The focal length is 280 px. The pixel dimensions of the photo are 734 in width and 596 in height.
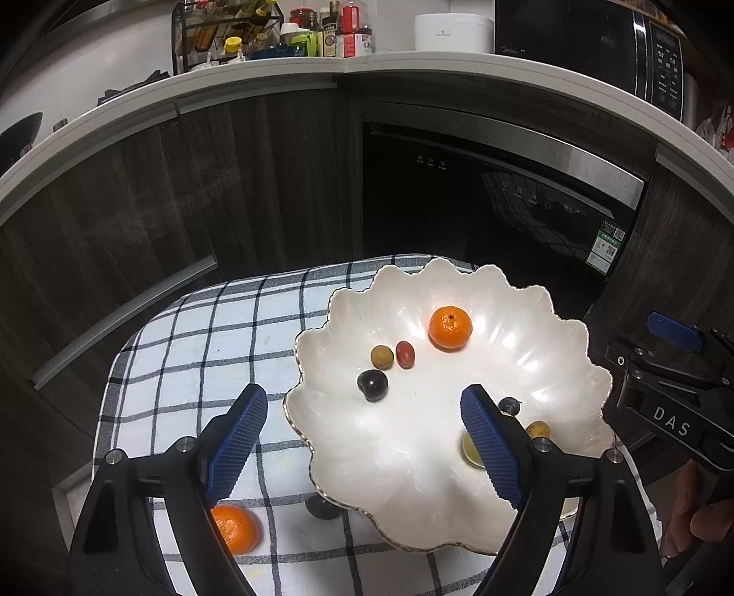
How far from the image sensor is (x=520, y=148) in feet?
1.129

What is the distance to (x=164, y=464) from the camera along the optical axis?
5.7cm

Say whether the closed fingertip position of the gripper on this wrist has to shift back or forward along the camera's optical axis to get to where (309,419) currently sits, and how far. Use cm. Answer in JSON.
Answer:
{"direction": "forward", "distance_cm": 6.4}

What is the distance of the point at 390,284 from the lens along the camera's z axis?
11.70 inches

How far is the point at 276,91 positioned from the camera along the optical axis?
1.374ft

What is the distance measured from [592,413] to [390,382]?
7.89 inches

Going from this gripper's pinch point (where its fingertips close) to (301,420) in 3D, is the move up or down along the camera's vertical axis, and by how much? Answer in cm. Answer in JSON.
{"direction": "down", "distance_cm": 4.3}

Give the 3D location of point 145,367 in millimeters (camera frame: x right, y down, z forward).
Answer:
(-271, 70, 270)

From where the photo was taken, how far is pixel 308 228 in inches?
27.24

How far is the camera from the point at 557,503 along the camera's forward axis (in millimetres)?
45

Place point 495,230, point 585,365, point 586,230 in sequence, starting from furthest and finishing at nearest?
point 495,230 > point 586,230 > point 585,365

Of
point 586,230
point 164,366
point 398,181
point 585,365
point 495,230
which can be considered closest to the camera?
point 585,365

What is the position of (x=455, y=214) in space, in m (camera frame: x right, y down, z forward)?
(0.189, -0.196, 0.525)

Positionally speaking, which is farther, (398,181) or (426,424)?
(398,181)

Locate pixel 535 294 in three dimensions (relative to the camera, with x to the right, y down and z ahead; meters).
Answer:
(0.188, -0.019, 0.265)

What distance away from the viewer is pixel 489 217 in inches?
18.42

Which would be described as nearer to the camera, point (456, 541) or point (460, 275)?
point (456, 541)

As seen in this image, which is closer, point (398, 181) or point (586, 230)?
point (586, 230)

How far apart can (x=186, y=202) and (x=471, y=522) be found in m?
0.623

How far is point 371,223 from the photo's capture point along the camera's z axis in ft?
2.410

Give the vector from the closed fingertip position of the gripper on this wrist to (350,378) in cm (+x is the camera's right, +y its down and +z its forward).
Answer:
(-1.1, 2.8, 13.1)

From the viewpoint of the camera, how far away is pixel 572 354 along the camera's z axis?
22.2 cm

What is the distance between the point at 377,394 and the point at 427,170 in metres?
0.468

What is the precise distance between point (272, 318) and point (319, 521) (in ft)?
0.776

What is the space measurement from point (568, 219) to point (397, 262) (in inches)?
11.71

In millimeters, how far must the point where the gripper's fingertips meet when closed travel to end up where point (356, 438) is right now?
113

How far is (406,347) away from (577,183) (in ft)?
1.213
